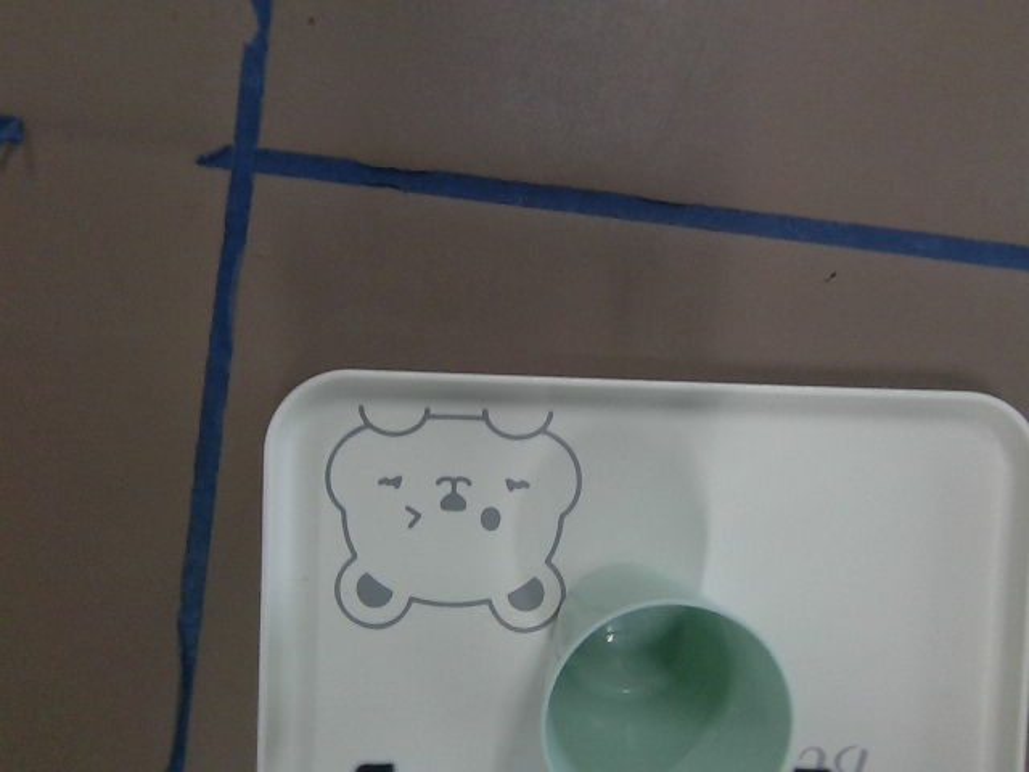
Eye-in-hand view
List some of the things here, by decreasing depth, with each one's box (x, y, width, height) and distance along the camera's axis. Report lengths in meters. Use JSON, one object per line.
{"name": "white tray", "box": [259, 372, 770, 400], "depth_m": 0.300}
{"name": "blue tape", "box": [167, 0, 105, 772], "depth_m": 0.299}
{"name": "blue tape", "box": [198, 148, 831, 122], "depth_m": 0.297}
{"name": "light green cup", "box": [542, 565, 249, 207], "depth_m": 0.297}
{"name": "blue tape", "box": [0, 114, 24, 31], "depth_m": 0.294}

